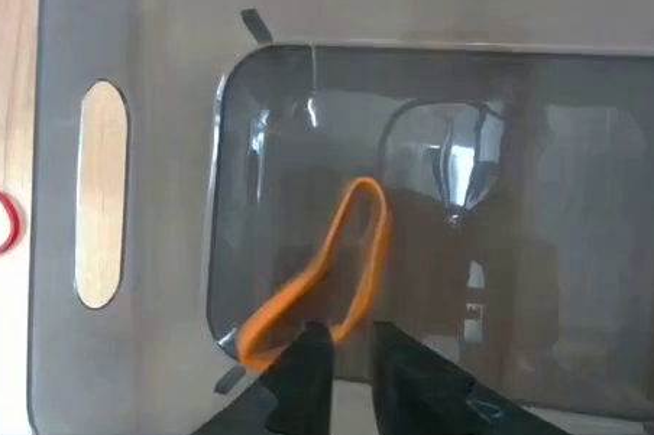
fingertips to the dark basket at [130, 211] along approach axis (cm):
8.3
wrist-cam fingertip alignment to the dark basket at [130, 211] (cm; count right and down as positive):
(-8.0, -1.0)
